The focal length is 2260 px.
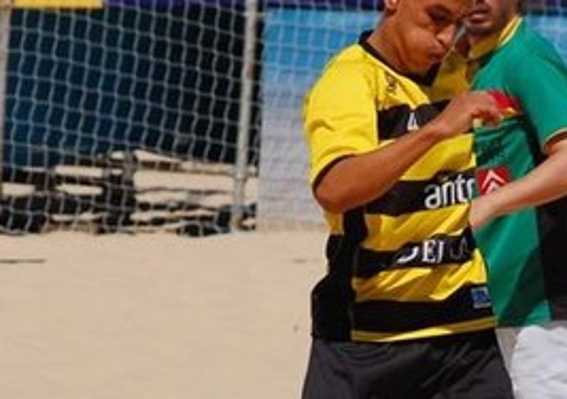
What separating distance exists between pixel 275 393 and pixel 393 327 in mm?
4177

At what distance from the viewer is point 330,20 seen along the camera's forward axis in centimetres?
1314

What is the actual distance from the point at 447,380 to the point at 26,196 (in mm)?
9103

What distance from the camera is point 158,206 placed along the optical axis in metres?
14.3

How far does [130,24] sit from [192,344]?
473cm

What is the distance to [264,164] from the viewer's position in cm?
1299

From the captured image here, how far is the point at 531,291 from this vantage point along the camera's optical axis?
5.57m

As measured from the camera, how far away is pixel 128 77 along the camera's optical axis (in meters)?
13.8

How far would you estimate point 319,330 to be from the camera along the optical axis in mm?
4676

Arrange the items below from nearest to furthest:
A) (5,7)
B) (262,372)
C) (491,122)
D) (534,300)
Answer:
(491,122), (534,300), (262,372), (5,7)

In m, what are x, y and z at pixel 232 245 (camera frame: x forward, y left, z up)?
(12.28, 0.28, -0.25)

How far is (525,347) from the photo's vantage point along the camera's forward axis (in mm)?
5567

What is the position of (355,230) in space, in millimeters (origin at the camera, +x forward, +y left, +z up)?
(4593, -147, -63)

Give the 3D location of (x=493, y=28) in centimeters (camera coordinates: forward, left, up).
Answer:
(545, -51, 41)

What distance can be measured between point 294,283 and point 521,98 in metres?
5.60

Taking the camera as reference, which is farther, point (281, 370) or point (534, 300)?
point (281, 370)

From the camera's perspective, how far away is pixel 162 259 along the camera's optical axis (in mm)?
11534

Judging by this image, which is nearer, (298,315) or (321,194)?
(321,194)

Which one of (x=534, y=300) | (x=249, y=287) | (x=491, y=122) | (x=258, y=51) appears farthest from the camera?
(x=258, y=51)

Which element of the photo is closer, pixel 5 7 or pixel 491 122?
pixel 491 122

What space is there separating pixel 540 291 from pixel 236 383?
3.43m

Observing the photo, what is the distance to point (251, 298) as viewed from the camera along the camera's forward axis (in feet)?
34.4

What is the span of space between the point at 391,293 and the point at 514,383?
1.09 meters
